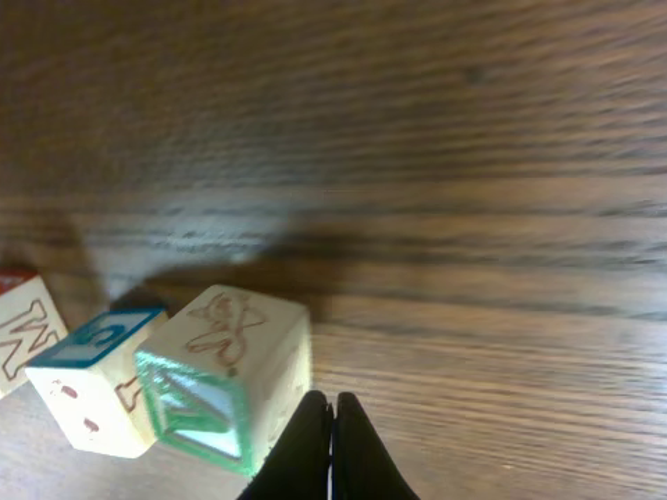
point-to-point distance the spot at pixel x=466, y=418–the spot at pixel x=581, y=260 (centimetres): 5.0
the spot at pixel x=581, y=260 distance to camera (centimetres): 8.4
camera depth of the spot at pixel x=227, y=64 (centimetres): 9.4
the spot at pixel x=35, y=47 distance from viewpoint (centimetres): 11.3
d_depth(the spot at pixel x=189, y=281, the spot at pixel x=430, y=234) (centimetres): 3.4
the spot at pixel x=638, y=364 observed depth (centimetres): 8.8
